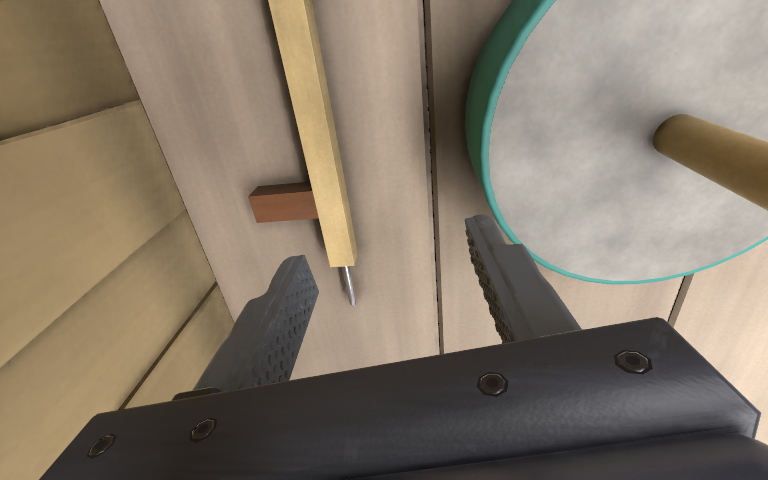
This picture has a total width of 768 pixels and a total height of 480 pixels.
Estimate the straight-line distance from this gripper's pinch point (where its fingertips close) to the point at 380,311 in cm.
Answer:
16.2

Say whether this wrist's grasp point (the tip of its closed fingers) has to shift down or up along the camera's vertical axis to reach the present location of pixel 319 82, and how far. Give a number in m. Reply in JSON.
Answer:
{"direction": "up", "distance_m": 0.094}

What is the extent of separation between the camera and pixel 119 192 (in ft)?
0.812

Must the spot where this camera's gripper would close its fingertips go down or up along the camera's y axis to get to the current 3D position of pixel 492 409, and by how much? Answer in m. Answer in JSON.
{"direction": "down", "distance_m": 0.018}

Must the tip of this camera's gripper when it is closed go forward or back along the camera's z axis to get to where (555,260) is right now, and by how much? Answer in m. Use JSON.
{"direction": "forward", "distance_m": 0.046}

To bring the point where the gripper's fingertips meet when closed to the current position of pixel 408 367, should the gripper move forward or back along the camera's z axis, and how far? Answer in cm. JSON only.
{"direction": "back", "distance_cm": 9.0}

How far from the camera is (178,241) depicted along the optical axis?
312 millimetres

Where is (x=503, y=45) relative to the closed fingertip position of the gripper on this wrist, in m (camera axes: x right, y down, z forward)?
(0.052, -0.094, 0.008)

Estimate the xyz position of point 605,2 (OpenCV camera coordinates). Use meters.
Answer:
(0.085, -0.091, 0.141)

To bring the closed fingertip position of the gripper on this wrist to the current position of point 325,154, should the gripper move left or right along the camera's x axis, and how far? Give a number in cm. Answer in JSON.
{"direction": "left", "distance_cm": 3.7}

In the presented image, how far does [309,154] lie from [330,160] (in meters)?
0.013

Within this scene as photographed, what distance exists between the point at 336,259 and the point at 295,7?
6.01 inches

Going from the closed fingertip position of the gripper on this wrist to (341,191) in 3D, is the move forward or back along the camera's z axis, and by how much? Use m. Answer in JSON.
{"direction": "forward", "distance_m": 0.083}

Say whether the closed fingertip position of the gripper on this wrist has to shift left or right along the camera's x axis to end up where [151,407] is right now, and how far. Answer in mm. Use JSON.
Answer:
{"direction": "left", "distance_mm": 48}

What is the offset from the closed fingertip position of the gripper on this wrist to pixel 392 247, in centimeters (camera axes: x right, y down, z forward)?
(0.5, -0.2, 12.0)

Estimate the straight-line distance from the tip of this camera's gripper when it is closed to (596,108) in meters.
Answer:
0.112

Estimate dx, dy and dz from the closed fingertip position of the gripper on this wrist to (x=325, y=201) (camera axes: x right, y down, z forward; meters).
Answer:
(-0.040, -0.032, 0.084)

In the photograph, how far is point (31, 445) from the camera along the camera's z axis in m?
0.190

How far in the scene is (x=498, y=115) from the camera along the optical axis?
0.542ft
